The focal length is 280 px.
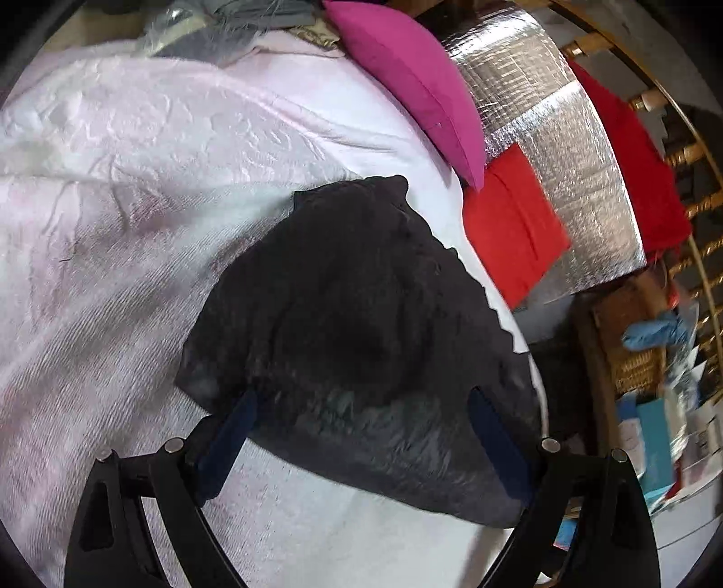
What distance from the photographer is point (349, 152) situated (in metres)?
0.393

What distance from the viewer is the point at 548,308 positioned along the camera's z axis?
1.008m

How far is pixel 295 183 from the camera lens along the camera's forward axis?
262 millimetres

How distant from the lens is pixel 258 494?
14.6 cm

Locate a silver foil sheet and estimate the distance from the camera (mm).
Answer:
(565,135), 579 mm

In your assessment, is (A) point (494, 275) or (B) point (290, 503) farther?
(A) point (494, 275)

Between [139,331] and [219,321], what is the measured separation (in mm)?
57

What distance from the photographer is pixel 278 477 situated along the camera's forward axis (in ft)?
0.530

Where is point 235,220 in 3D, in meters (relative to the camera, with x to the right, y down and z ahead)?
(-0.097, -0.070, 0.192)

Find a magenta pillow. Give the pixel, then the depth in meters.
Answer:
(415,77), 0.339 meters

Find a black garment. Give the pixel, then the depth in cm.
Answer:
(361, 316), 17.9 cm

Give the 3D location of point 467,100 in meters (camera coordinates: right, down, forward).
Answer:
(0.216, -0.426, 0.412)

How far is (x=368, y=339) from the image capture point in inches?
6.79

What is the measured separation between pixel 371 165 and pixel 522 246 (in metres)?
0.595

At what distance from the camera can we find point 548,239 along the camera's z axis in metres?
0.772

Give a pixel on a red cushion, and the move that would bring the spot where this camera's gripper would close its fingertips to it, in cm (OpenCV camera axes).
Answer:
(511, 235), offset (45.4, -26.2, 59.8)

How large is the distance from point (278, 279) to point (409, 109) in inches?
17.36

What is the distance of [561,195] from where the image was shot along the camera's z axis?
715 millimetres

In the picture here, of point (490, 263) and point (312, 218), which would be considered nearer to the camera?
point (312, 218)

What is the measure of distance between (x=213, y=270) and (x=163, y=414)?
0.328 feet
